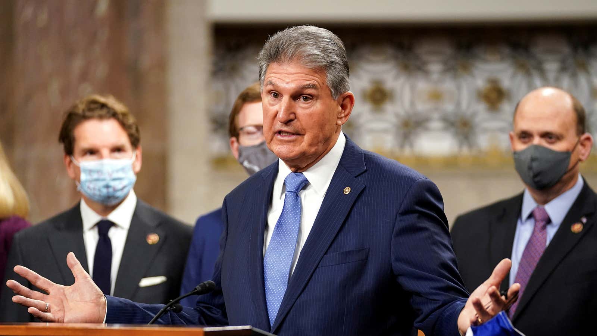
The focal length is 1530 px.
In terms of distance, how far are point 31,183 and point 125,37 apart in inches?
65.6

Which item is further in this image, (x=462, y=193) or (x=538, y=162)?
(x=462, y=193)

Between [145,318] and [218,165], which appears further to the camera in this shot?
[218,165]

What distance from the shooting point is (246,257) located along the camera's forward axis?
199 inches

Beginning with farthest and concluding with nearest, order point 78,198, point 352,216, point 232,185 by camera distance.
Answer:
point 232,185 → point 78,198 → point 352,216

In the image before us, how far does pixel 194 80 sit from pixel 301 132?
8.69 m

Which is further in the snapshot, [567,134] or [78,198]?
[78,198]

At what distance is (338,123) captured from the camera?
510 centimetres

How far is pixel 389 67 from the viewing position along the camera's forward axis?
47.0 feet

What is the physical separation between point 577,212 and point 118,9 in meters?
6.16

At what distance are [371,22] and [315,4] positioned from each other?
0.61m

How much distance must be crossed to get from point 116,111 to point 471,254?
1948 mm

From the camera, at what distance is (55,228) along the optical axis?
7.32 metres

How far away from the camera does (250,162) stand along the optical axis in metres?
7.50

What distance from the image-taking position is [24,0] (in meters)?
12.1

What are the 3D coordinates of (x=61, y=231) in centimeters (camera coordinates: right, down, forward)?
(-113, 30, 729)

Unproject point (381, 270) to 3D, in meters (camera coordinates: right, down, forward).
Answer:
(0.25, 0.31, 4.64)

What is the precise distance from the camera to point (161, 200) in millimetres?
12578

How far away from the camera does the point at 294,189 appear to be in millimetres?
5109

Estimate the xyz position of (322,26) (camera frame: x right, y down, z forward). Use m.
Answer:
(0.23, -1.31, 14.16)

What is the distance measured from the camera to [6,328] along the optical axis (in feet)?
13.0

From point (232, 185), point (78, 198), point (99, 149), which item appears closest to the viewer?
point (99, 149)

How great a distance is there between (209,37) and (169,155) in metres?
1.18
